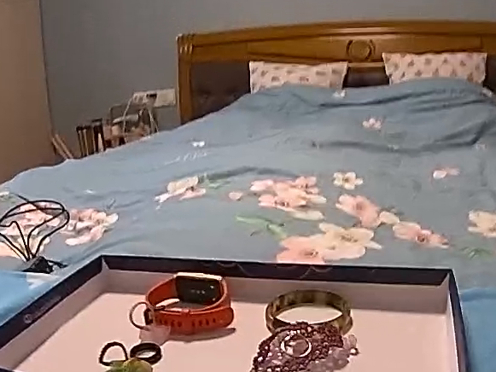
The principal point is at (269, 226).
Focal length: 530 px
Using the camera axes x right, y up, z backward, what are the x, y, z coordinates of the orange watch in millimetres?
Answer: -65, -37, -414
